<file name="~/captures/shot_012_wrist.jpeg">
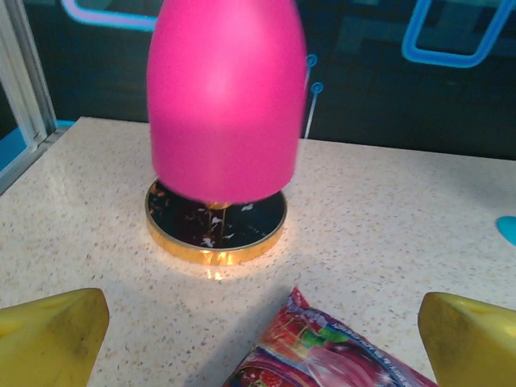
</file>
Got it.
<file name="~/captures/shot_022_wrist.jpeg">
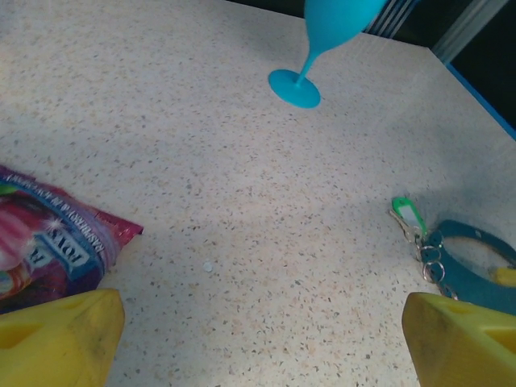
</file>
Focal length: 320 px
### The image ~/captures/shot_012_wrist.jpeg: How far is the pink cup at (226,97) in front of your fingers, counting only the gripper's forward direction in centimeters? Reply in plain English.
Along where the gripper points, the separation between its tips and the pink cup at (226,97) is 6.8 centimeters.

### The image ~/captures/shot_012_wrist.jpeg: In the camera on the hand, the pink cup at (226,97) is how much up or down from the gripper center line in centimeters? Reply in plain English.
Seen from the wrist camera, the pink cup at (226,97) sits off the gripper axis vertically, at 4.9 centimeters up.

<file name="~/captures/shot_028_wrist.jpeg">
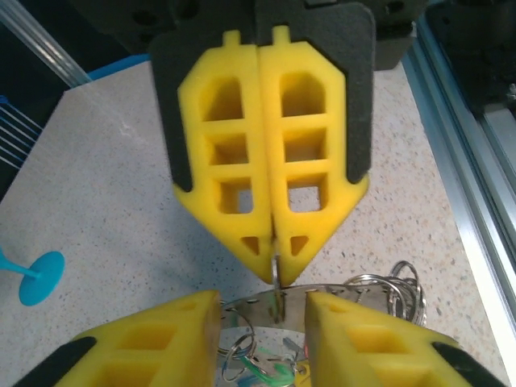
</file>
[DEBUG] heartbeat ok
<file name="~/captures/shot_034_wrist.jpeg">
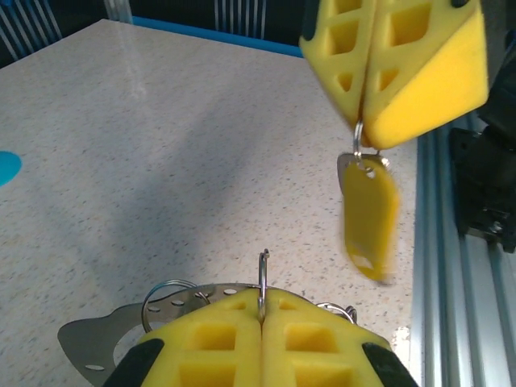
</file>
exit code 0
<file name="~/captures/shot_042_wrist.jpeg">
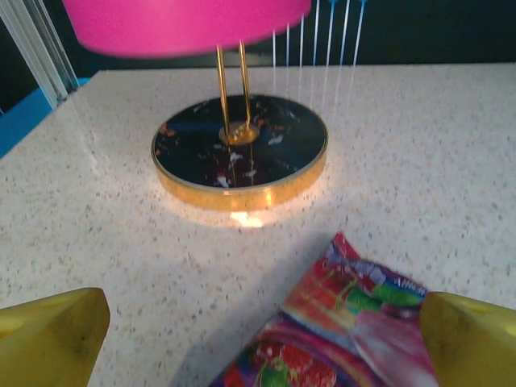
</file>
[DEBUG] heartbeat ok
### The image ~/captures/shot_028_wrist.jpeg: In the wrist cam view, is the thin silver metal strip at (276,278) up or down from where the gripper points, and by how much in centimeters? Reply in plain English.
According to the wrist camera, the thin silver metal strip at (276,278) sits relative to the claw's center line at 1.4 centimeters up.

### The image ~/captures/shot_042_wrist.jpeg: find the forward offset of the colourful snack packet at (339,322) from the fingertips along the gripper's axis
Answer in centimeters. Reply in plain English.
Measured along the approach axis, the fingertips are short of the colourful snack packet at (339,322) by 3.0 centimeters.

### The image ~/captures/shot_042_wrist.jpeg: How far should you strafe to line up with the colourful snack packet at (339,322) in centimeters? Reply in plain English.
The side-to-side move that centers the gripper on the colourful snack packet at (339,322) is 3.4 centimeters right.

